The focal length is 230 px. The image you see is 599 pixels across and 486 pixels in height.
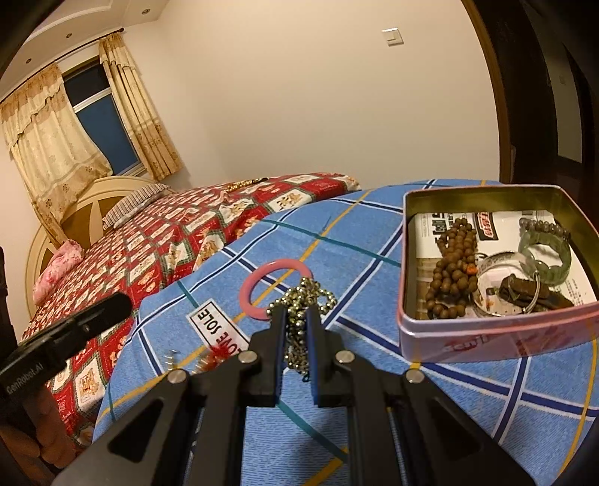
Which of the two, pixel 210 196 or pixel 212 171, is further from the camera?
pixel 212 171

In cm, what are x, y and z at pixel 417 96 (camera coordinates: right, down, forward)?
(61.7, -78.6, 80.1)

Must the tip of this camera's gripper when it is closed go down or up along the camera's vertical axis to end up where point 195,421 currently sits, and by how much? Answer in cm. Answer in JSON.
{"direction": "down", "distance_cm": 2.0}

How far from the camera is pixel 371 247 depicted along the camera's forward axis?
226mm

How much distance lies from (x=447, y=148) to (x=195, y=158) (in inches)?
84.14

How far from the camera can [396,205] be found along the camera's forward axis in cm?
26.0

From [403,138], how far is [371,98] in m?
0.28

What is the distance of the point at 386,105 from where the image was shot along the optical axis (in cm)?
93.8

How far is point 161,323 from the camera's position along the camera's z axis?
0.22 metres

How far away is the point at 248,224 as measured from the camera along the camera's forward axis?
405 mm

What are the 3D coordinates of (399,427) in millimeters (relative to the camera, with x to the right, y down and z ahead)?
(35, 56, 53)

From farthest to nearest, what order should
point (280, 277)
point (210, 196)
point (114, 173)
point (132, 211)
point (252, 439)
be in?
point (114, 173) > point (132, 211) > point (210, 196) > point (280, 277) > point (252, 439)

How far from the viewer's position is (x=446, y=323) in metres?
0.09

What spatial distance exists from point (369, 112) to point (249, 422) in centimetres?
135.1

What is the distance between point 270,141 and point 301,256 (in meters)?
1.59

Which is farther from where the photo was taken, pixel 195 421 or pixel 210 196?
pixel 210 196

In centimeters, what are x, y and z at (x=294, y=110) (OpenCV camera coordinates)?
(1.1, -94.6, 128.5)

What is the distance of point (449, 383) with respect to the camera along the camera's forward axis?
4.00 inches

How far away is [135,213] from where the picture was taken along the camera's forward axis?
140.9 cm

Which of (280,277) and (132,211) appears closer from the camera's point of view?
(280,277)

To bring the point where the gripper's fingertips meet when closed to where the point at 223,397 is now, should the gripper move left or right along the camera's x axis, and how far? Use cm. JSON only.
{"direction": "left", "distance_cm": 2.2}

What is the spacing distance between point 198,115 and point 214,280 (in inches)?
88.99

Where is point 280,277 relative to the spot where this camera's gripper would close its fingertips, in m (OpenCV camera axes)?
(-0.014, -0.013, 0.114)

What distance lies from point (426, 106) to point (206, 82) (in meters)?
1.73

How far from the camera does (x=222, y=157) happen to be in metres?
2.05

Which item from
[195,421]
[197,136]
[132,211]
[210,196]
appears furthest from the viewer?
[197,136]

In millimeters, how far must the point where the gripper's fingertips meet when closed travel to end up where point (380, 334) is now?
70
